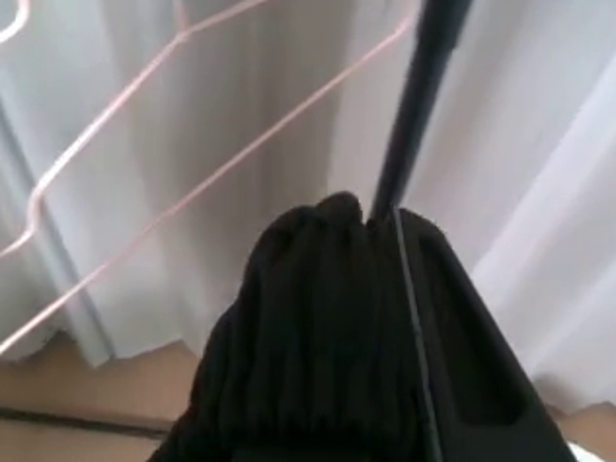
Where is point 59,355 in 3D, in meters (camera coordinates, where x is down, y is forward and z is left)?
(0.256, 1.269, 0.508)

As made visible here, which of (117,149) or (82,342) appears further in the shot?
(82,342)

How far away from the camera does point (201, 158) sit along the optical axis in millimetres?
799

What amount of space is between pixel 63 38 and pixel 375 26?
1.003 ft

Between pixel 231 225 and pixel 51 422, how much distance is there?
23.86 inches

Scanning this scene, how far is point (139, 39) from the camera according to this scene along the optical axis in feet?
2.079

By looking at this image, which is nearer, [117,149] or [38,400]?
[117,149]

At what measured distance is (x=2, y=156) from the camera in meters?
0.809

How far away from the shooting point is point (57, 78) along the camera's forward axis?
0.673 meters

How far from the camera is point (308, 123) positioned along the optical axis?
28.46 inches

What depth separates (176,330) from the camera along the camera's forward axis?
1.286 meters

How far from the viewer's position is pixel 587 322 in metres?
1.022

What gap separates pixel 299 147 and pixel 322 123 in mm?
52

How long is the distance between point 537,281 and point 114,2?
702 millimetres

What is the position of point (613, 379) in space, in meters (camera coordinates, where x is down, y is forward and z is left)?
(0.286, 1.171, -0.587)

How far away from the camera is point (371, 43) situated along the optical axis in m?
0.616

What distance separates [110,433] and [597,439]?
3.334 ft

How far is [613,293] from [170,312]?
781 millimetres

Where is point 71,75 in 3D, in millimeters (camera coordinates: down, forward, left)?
(-164, 671, 251)

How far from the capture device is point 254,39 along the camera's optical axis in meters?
0.625
